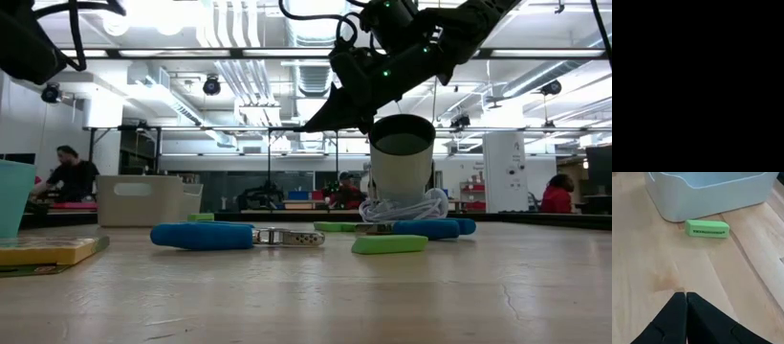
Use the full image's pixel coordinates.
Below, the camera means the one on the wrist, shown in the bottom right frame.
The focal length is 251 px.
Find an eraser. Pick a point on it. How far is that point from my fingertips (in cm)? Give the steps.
Where the fingertips would meet: at (690, 305), depth ≈ 10.9 cm
Eraser: at (707, 228), depth ≈ 33.7 cm
Forward = object depth - fingertip depth = 33.7 - 10.9 = 22.8 cm
Right of the fingertips ≈ 4.6 cm
Down from the fingertips ≈ -6.4 cm
Straight-line distance = √(forward² + right² + down²) = √(22.8² + 4.6² + (-6.4)²) = 24.1 cm
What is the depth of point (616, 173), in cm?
46.5
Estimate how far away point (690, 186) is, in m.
0.321
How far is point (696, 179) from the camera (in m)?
0.441
